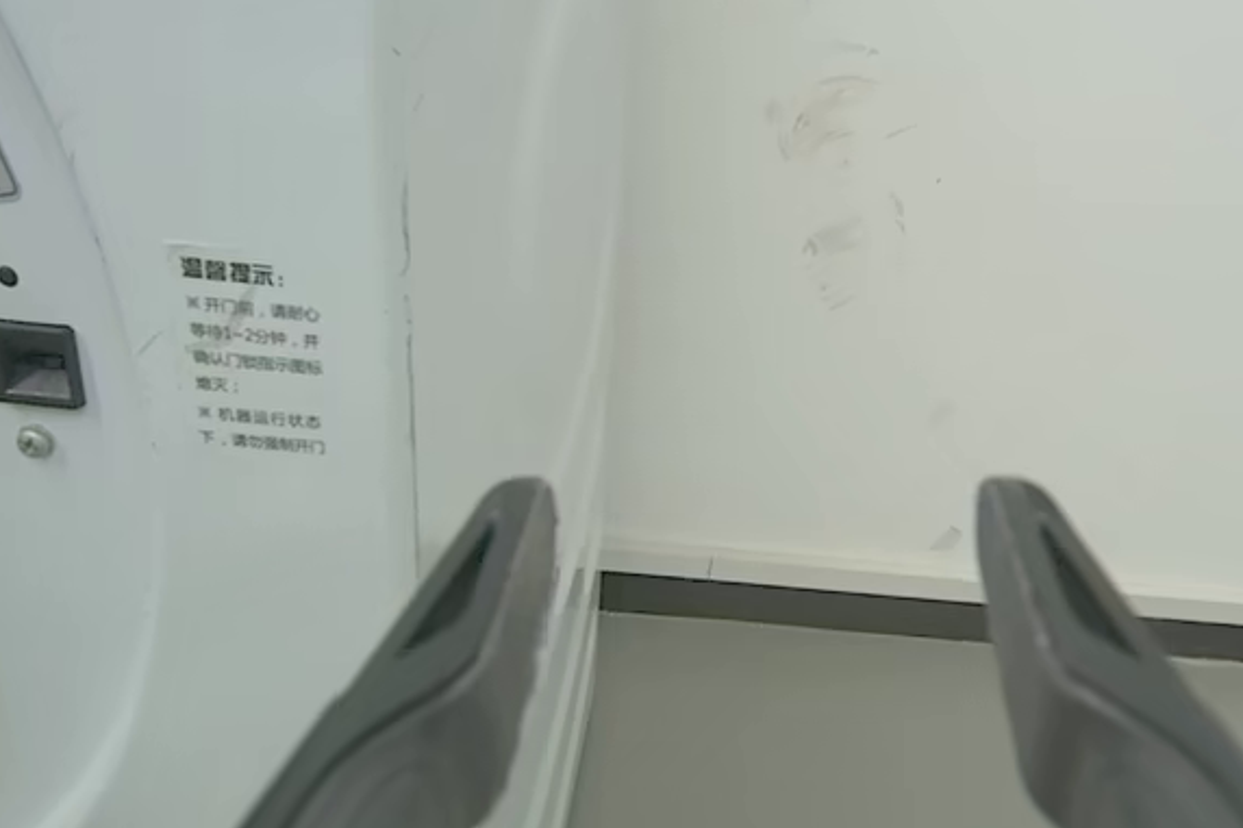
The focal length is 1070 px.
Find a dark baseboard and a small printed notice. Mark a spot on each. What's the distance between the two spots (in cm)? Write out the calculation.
Dark baseboard: at (633, 594), depth: about 102.1 cm
Small printed notice: at (246, 322), depth: about 24.6 cm
Offset in the image plane: about 16.5 cm
Depth offset = 102.1 - 24.6 = 77.5 cm
Straight-line distance = sqrt(offset in the image plane^2 + depth offset^2) = sqrt(16.5^2 + 77.5^2) = 79.2 cm
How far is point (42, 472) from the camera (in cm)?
28.7
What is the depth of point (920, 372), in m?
0.923
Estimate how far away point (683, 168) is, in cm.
85.8
